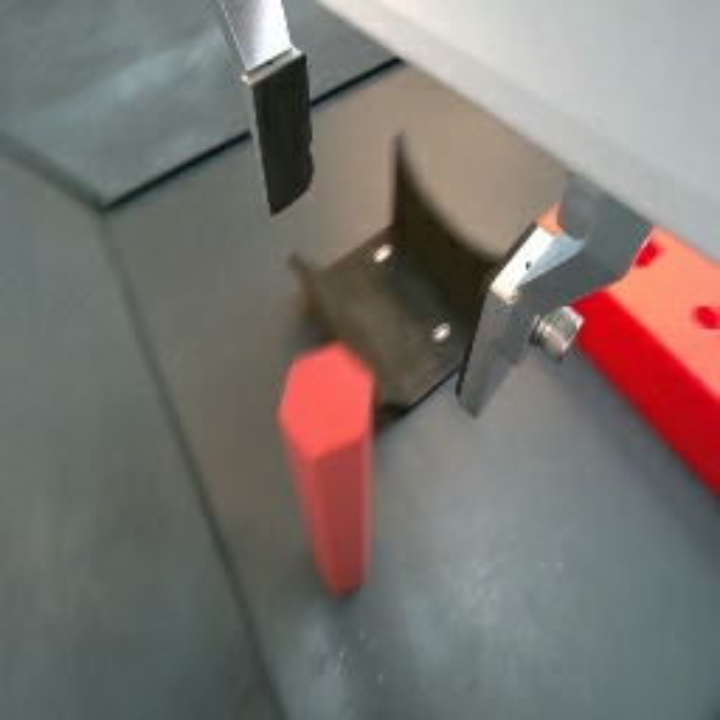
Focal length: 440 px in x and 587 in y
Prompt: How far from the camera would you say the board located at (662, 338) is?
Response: 28 centimeters.

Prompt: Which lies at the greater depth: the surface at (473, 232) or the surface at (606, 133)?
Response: The surface at (473, 232).

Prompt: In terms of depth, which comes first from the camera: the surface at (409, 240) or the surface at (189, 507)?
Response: The surface at (189, 507).

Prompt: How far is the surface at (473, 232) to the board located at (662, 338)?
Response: 16 centimeters.

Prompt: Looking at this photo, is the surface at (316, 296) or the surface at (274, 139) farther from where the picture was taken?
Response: The surface at (316, 296).

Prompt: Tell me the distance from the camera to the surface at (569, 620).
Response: 26 centimeters.

